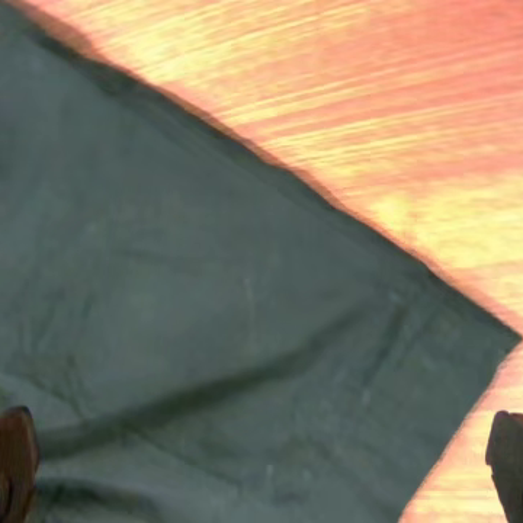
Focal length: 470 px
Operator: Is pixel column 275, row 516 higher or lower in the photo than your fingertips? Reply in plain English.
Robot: Pixel column 275, row 516 is lower in the photo.
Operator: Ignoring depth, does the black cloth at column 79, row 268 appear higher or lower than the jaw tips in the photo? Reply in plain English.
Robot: In the photo, the black cloth at column 79, row 268 appears higher than the jaw tips.
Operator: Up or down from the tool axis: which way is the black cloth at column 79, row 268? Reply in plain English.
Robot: For pointing at the black cloth at column 79, row 268, the required vertical shift in gripper coordinates is down.
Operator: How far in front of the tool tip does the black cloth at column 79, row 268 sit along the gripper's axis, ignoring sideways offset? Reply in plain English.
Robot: The forward offset of the black cloth at column 79, row 268 from the gripper's fingertips along the gripper's pointing direction is 22.0 centimetres.
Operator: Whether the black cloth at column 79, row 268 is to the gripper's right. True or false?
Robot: false
